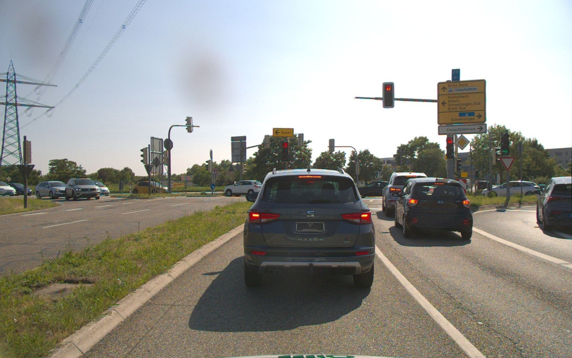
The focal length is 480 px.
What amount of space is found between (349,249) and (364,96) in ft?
73.2

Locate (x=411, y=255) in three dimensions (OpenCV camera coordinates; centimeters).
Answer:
(237, 148, 943)

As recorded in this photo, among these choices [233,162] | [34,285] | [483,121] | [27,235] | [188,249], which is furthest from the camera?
[233,162]

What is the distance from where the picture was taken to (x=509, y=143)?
2760 inches

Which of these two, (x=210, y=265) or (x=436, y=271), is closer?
(x=436, y=271)

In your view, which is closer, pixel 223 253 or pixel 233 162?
pixel 223 253

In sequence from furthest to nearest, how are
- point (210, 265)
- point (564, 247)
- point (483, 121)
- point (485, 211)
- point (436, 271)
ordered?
1. point (483, 121)
2. point (485, 211)
3. point (564, 247)
4. point (210, 265)
5. point (436, 271)

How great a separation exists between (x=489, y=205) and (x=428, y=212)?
40.1 feet

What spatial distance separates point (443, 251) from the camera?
32.1 ft

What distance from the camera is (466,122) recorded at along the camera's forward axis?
85.6 ft

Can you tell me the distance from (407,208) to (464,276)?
4570 millimetres

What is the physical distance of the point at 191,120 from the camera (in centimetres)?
4276

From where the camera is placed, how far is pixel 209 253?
30.9 feet

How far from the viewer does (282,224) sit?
19.8 ft

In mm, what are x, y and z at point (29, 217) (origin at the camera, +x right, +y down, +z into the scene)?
(-9833, 1466, 18138)

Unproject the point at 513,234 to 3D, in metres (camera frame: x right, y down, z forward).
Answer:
(5.96, 1.49, 12.85)

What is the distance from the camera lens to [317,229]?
6.02m

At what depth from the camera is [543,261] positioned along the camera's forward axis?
8.86m

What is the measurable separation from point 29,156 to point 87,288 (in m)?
22.3

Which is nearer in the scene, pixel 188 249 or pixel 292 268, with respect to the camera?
pixel 292 268

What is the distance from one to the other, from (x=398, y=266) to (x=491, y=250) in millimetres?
3125

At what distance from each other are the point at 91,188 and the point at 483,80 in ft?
90.2

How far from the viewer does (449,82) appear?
26429 millimetres
